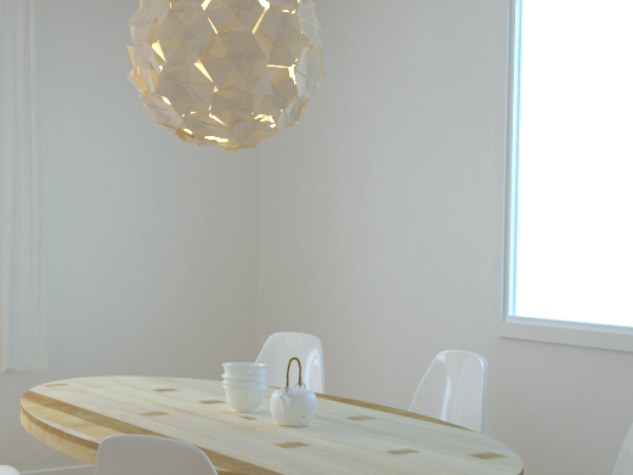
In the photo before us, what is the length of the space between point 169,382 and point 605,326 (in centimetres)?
175

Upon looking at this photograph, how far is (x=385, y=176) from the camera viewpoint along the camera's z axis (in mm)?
5446

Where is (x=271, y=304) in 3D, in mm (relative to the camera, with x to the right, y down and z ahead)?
(-262, 387, 6209)

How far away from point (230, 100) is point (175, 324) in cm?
295

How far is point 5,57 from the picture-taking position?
530 centimetres

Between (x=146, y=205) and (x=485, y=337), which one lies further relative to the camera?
(x=146, y=205)

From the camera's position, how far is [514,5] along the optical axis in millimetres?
4753

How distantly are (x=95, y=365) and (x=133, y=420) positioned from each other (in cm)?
242

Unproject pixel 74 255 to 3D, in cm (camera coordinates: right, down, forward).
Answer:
(-128, 10, 561)

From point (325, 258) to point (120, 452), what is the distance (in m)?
3.66

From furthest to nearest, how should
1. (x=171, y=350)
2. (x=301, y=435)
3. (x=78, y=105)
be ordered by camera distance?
(x=171, y=350) > (x=78, y=105) > (x=301, y=435)

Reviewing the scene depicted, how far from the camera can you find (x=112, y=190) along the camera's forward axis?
226 inches

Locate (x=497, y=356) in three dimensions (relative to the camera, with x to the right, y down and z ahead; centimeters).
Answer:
(80, 53, 484)

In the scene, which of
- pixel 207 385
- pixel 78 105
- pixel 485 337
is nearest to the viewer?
pixel 207 385

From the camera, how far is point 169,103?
3.33 meters

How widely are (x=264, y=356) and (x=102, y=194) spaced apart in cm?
155

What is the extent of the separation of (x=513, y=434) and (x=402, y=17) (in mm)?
2087

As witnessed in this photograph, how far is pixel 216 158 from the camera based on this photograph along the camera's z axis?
20.2 feet

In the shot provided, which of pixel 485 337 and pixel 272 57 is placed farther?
pixel 485 337

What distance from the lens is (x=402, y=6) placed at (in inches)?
211

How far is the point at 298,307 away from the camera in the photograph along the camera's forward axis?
6006 mm

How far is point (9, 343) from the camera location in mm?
5257

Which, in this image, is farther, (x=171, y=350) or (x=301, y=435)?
(x=171, y=350)
